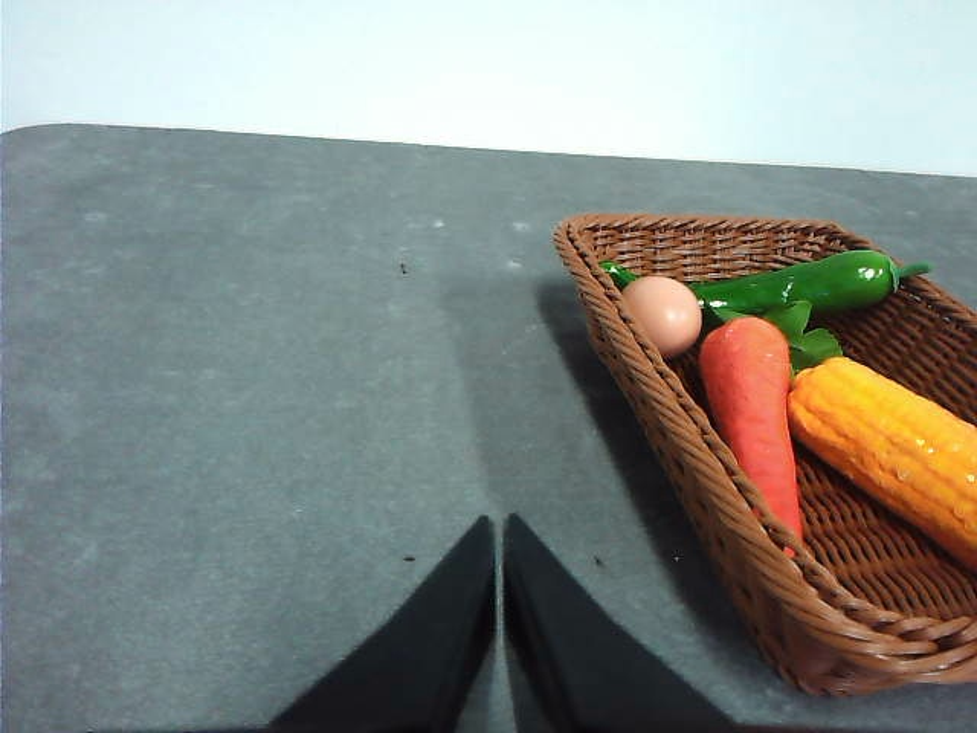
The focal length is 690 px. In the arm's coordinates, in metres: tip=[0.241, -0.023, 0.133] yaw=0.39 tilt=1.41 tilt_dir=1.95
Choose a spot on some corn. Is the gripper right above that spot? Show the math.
Corn: pixel (892, 449)
Where the gripper would land: below the picture
Gap right in the picture: about 0.161 m
Gap up in the picture: about 0.133 m
Picture right, in the arm's axes = (cos(yaw), sin(yaw)) = (cos(0.39), sin(0.39)) = (0.925, 0.380)
Picture up, in the arm's axes = (-sin(yaw), cos(yaw)) = (-0.380, 0.925)
Move = gap right * picture right + gap up * picture up = 0.161 * (0.925, 0.380) + 0.133 * (-0.380, 0.925) = (0.098, 0.184) m
New position = tip + move = (0.241, -0.023) + (0.098, 0.184) = (0.339, 0.161) m
Distance to move = sqrt(0.098^2 + 0.184^2) = 0.208 m
Lined up (within 0.02 m)? 0.208 >= 0.02, so no
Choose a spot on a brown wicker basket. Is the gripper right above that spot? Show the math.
Brown wicker basket: pixel (716, 504)
Where the gripper would land: below the picture
Gap right in the picture: about 0.073 m
Gap up in the picture: about 0.079 m
Picture right, in the arm's axes = (cos(yaw), sin(yaw)) = (cos(0.39), sin(0.39)) = (0.925, 0.380)
Picture up, in the arm's axes = (-sin(yaw), cos(yaw)) = (-0.380, 0.925)
Move = gap right * picture right + gap up * picture up = 0.073 * (0.925, 0.380) + 0.079 * (-0.380, 0.925) = (0.038, 0.101) m
New position = tip + move = (0.241, -0.023) + (0.038, 0.101) = (0.279, 0.078) m
Distance to move = sqrt(0.038^2 + 0.101^2) = 0.108 m
Lined up (within 0.02 m)? 0.108 >= 0.02, so no
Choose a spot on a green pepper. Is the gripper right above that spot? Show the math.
Green pepper: pixel (794, 286)
Where the gripper would land: below the picture
Gap right in the picture: about 0.167 m
Gap up in the picture: about 0.267 m
Picture right, in the arm's axes = (cos(yaw), sin(yaw)) = (cos(0.39), sin(0.39)) = (0.925, 0.380)
Picture up, in the arm's axes = (-sin(yaw), cos(yaw)) = (-0.380, 0.925)
Move = gap right * picture right + gap up * picture up = 0.167 * (0.925, 0.380) + 0.267 * (-0.380, 0.925) = (0.053, 0.310) m
New position = tip + move = (0.241, -0.023) + (0.053, 0.310) = (0.294, 0.287) m
Distance to move = sqrt(0.053^2 + 0.310^2) = 0.314 m
Lined up (within 0.02 m)? 0.314 >= 0.02, so no
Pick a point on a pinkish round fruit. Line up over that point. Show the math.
Pinkish round fruit: pixel (663, 315)
Where the gripper would land: below the picture
Gap right in the picture: about 0.087 m
Gap up in the picture: about 0.229 m
Picture right, in the arm's axes = (cos(yaw), sin(yaw)) = (cos(0.39), sin(0.39)) = (0.925, 0.380)
Picture up, in the arm's axes = (-sin(yaw), cos(yaw)) = (-0.380, 0.925)
Move = gap right * picture right + gap up * picture up = 0.087 * (0.925, 0.380) + 0.229 * (-0.380, 0.925) = (-0.007, 0.245) m
New position = tip + move = (0.241, -0.023) + (-0.007, 0.245) = (0.234, 0.222) m
Distance to move = sqrt((-0.007)^2 + 0.245^2) = 0.245 m
Lined up before moving (within 0.02 m)? 0.245 >= 0.02, so no
